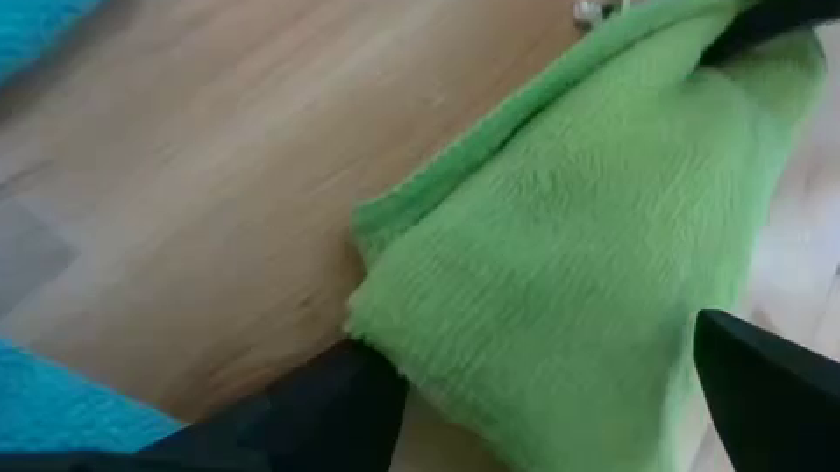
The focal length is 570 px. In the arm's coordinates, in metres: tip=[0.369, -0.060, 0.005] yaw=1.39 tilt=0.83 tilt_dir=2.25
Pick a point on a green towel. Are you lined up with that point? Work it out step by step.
Green towel: pixel (553, 244)
Going straight down, the gripper lands at: (546, 338)
Offset right in the picture ≈ 0.000 m
Offset up in the picture ≈ 0.018 m
Picture right, in the arm's axes = (cos(yaw), sin(yaw)) = (cos(1.39), sin(1.39)) = (0.180, 0.984)
Picture up, in the arm's axes = (-sin(yaw), cos(yaw)) = (-0.984, 0.180)
Move = offset right · picture right + offset up · picture up = 0.000 · (0.180, 0.984) + 0.018 · (-0.984, 0.180) = (-0.018, 0.003) m
Goal = tip + move = (0.369, -0.060) + (-0.018, 0.003) = (0.351, -0.057) m
Distance to move = √((-0.018)² + 0.003²) = 0.018 m
Lined up (within 0.02 m)? 0.018 < 0.02, so yes
